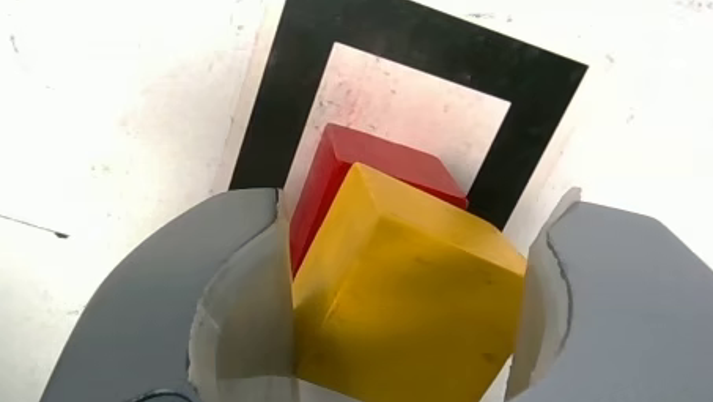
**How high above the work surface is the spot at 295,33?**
approx. 0.0cm

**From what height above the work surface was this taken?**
approx. 20.0cm

